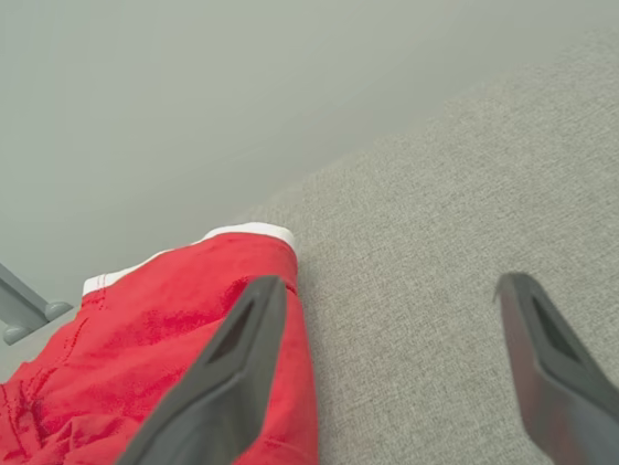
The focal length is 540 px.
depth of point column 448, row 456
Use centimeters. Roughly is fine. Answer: 19 cm
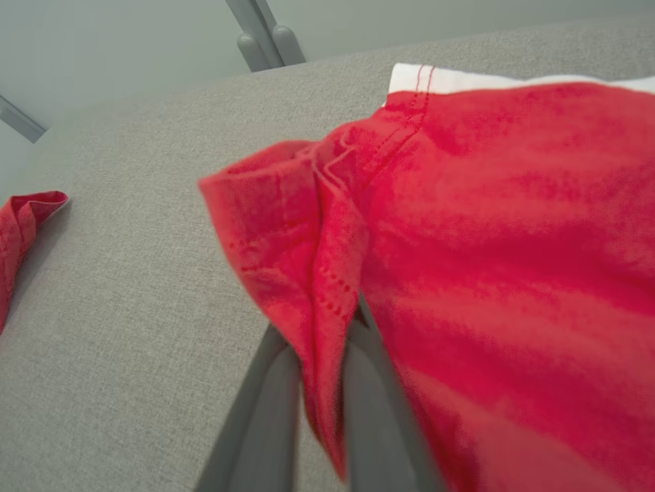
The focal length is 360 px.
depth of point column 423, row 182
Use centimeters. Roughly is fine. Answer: 14 cm
